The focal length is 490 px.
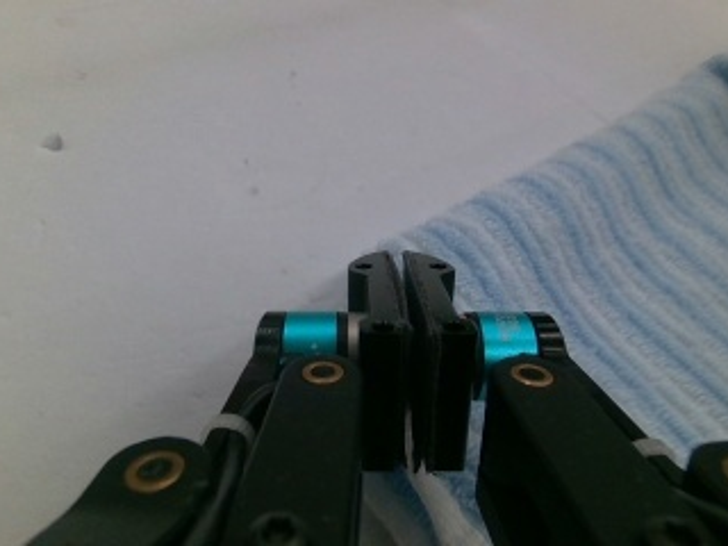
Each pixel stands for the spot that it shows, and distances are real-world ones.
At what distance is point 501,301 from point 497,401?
5.3cm

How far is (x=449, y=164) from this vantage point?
169mm

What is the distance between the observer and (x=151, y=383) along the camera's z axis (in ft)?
0.343

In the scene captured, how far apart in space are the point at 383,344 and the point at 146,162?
10.1cm

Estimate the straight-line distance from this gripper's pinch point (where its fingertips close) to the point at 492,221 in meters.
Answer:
0.042

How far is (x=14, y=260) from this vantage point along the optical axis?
0.376 feet

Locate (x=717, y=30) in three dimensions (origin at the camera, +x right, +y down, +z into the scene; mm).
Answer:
(212, -146, 301)

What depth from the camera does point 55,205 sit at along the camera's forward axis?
0.413ft

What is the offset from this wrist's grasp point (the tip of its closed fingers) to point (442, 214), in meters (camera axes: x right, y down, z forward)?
(0.017, -0.024, 0.039)

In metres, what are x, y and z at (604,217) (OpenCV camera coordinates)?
(0.077, -0.018, 0.161)

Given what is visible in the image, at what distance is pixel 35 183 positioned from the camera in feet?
0.423

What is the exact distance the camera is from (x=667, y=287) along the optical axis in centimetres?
14.7

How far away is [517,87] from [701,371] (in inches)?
5.40

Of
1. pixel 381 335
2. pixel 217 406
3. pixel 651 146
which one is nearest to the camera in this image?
pixel 381 335

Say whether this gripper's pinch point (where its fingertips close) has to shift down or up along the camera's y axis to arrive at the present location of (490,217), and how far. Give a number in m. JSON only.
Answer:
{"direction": "up", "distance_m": 0.022}

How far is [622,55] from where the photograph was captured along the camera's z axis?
251mm

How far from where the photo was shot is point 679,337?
12.9cm

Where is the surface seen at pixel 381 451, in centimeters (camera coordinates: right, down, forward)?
(0.3, 2.9, 8.1)

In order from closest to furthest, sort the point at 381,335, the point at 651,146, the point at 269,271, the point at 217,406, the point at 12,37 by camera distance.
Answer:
the point at 381,335 → the point at 217,406 → the point at 269,271 → the point at 12,37 → the point at 651,146

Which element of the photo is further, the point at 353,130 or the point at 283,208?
the point at 353,130

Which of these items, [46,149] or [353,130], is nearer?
[46,149]

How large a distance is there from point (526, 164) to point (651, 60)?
0.137 meters

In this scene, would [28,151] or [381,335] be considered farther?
[28,151]

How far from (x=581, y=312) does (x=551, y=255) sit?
18 mm

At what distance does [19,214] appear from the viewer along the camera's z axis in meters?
0.122

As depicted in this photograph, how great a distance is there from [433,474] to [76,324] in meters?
0.084

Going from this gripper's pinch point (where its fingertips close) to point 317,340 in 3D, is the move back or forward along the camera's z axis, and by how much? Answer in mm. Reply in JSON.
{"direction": "back", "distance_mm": 32}
